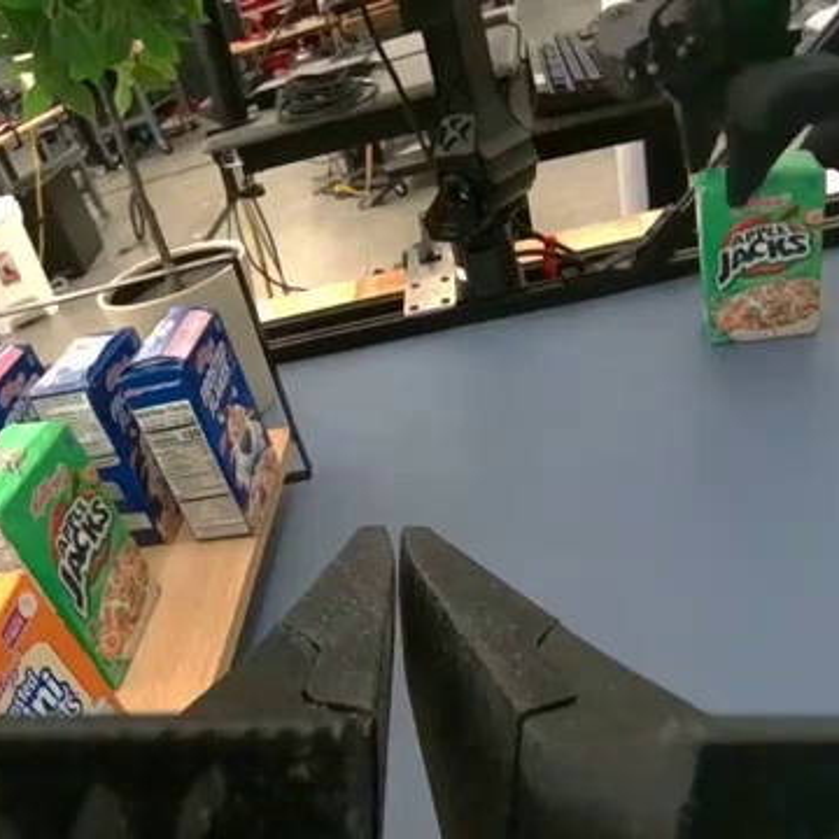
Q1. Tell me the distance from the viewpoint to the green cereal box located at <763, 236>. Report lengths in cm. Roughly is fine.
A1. 51 cm

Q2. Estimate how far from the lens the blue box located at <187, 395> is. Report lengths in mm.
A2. 405 mm

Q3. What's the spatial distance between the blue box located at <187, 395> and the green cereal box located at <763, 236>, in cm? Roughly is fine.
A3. 40 cm

